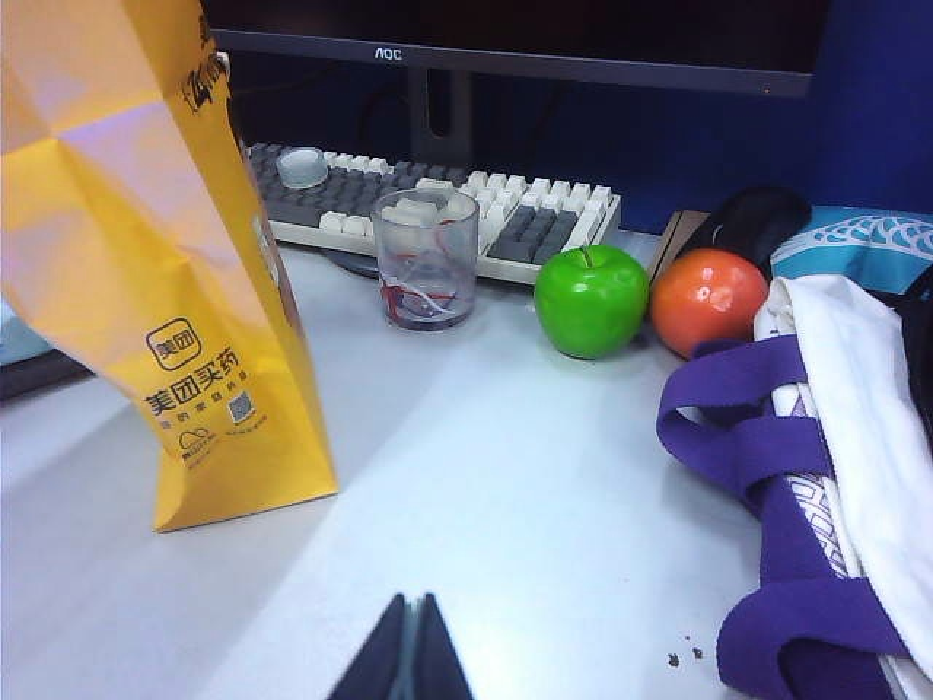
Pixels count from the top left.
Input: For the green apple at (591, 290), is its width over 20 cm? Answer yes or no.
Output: No.
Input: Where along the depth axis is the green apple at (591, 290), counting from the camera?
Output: Somewhere near 17.5 in.
